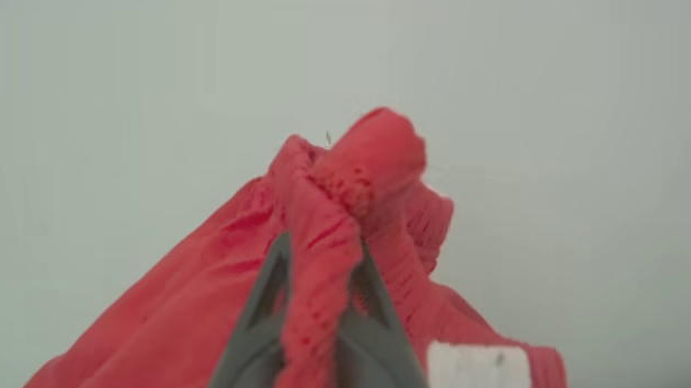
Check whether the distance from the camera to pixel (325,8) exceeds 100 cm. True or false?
False

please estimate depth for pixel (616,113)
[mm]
503 mm

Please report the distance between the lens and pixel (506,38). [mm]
455 mm

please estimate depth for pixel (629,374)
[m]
0.598 m

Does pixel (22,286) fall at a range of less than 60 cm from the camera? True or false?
True

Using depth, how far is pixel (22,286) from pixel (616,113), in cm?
52.5 cm

